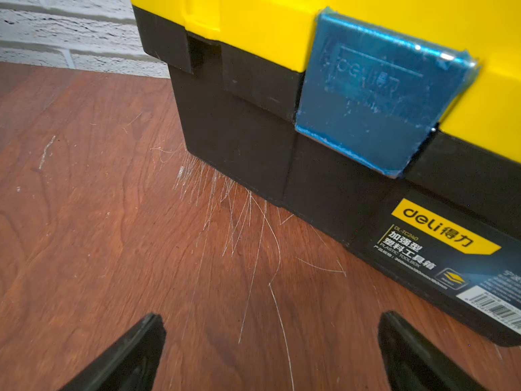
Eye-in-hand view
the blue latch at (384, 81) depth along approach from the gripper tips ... 5 cm.
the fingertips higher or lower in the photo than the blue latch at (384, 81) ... Lower.
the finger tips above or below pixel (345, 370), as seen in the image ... Above.
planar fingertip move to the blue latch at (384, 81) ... Right 5 cm and up 9 cm.
